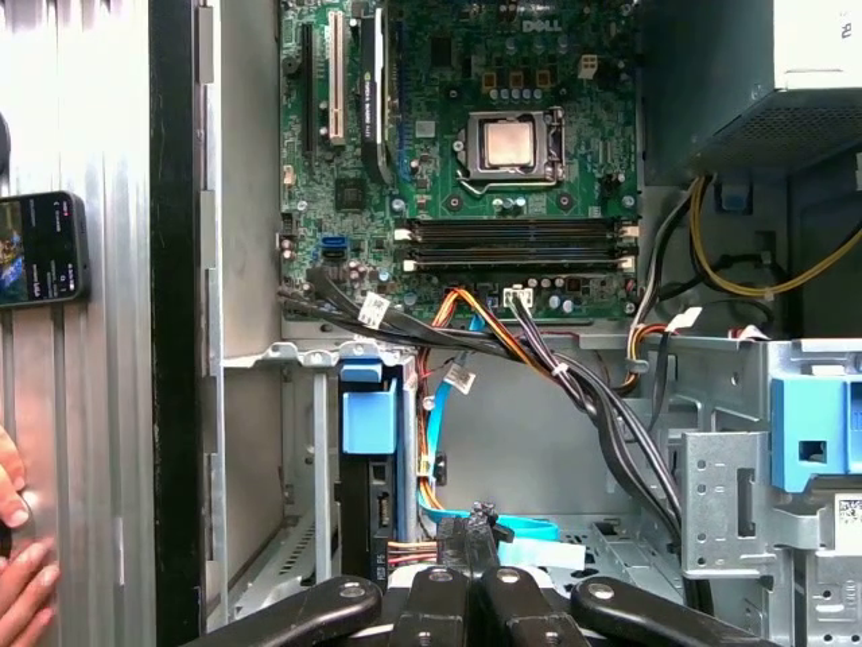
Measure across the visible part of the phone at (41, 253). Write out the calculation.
True size ~ 7.9 cm
Opposite edges: (38, 194), (45, 304)
Apparent size = sqrt((45 - 38)**2 + (304 - 194)**2) = 110 px
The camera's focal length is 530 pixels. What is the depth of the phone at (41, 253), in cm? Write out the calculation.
Distance = focal length * true size / apparent size = 530 * 7.9 / 110 = 38.1 cm
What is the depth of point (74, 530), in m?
0.392
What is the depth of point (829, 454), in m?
0.207
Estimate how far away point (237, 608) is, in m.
0.240
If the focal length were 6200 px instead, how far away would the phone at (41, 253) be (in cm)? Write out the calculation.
Distance = focal length * true size / apparent size = 6200 * 7.9 / 110 = 445.3 cm
